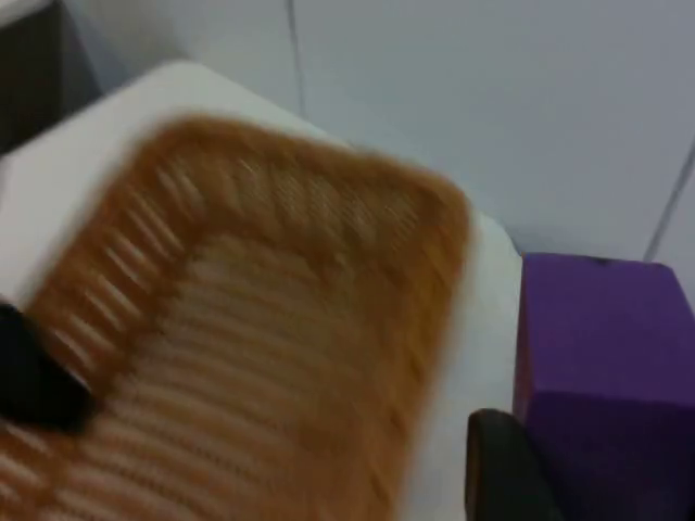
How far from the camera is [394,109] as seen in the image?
2.145 ft

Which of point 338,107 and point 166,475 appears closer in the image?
point 166,475

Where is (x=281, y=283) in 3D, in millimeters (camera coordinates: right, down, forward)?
(-58, 4, 597)

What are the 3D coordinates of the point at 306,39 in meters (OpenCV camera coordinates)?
(-0.040, -0.243, 0.675)

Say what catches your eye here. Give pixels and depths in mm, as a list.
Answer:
- purple block (603, 370): 112 mm
- basket (273, 327): 566 mm

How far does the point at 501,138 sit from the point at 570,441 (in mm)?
511

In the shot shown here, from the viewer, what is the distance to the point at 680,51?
17.21 inches

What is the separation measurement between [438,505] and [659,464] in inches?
15.19

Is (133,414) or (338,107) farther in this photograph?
(338,107)

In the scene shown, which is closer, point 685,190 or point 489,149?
point 685,190

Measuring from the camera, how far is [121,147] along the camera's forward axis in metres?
0.757

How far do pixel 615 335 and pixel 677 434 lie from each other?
0.76 inches

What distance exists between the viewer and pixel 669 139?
48.4 cm

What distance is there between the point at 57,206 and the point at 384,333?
1.250ft

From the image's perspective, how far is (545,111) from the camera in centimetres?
53.9

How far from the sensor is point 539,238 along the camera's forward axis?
63.9 centimetres

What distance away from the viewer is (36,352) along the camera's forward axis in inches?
13.12

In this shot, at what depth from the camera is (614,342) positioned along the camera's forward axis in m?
0.119
